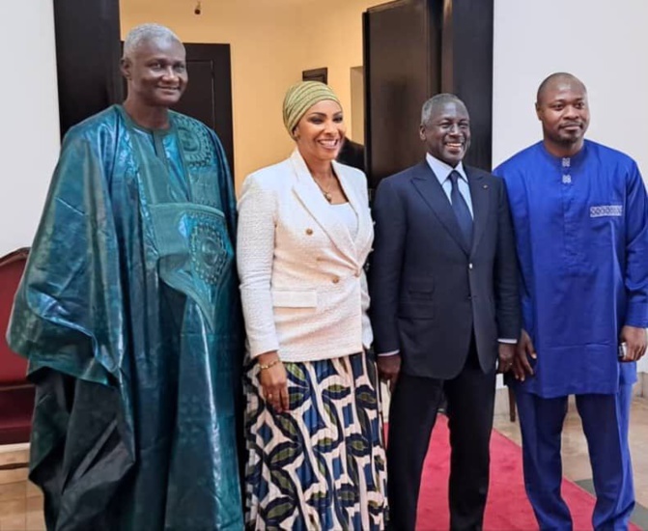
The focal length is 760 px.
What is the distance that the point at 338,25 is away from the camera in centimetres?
595

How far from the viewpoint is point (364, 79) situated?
4.36 metres

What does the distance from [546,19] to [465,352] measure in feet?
7.10

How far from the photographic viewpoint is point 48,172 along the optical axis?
10.1ft

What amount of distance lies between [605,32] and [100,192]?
115 inches

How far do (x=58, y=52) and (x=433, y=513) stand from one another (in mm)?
2277

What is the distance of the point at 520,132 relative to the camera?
3.75m

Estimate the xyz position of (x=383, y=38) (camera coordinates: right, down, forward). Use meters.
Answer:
(0.33, -1.23, 4.13)

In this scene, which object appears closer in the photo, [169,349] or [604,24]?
[169,349]

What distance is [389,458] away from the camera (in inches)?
92.6

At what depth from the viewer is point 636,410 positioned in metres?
3.99

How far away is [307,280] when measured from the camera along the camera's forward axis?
1984mm

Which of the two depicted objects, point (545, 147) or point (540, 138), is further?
point (540, 138)

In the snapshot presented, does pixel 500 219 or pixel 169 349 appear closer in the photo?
pixel 169 349

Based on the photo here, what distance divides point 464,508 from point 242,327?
3.16 ft

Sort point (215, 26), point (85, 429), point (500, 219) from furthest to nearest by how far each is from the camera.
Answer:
point (215, 26) > point (500, 219) > point (85, 429)

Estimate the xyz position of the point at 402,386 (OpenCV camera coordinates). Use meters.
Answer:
(0.23, 0.36, 2.28)

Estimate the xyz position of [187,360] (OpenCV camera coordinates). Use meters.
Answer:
(-0.34, 0.24, 1.90)

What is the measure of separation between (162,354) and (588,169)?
1.38 meters

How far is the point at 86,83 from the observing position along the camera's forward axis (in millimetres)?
3014

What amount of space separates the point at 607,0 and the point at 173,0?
358cm

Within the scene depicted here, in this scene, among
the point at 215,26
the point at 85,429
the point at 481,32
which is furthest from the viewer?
the point at 215,26

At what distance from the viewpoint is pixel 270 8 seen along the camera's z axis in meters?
6.52
